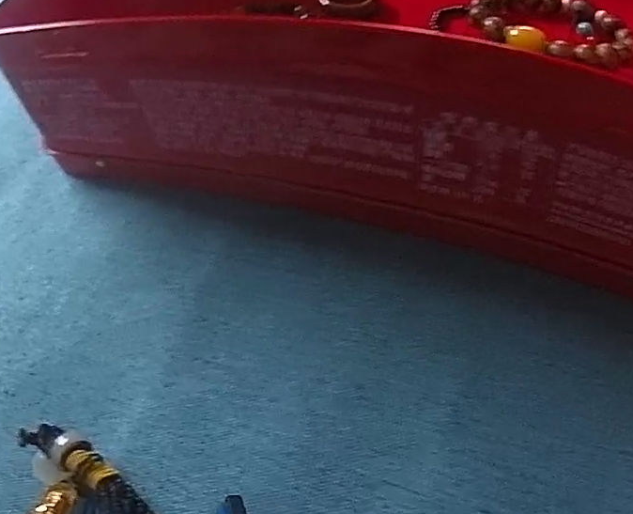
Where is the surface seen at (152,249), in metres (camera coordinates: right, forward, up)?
(-0.051, 0.177, 0.003)

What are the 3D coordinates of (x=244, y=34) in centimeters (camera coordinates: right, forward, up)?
(-1.4, 13.3, 5.4)

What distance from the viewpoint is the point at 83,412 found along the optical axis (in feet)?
0.474

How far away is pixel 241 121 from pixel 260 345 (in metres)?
0.062

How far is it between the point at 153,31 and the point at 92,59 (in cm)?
2.6

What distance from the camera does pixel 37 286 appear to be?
6.83 inches

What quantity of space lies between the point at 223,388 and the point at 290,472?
0.029m

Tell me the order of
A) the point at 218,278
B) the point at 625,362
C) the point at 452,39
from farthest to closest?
the point at 218,278 > the point at 625,362 > the point at 452,39

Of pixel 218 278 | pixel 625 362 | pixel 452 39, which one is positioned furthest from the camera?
pixel 218 278

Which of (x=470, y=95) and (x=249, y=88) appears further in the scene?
(x=249, y=88)

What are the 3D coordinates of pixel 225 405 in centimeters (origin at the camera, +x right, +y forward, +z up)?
(-2.3, 14.3, -3.8)

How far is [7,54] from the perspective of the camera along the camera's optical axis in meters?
0.157

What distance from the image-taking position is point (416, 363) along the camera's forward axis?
5.79 inches

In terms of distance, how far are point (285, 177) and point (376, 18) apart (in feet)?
0.396

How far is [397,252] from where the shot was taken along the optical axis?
169 mm

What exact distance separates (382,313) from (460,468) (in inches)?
1.83

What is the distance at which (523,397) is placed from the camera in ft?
0.457

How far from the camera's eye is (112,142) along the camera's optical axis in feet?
0.592

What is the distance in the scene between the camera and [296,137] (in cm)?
15.6

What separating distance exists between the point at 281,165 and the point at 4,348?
102mm

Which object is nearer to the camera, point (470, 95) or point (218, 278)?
point (470, 95)

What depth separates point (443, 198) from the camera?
15.5 cm

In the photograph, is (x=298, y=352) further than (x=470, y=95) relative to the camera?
Yes
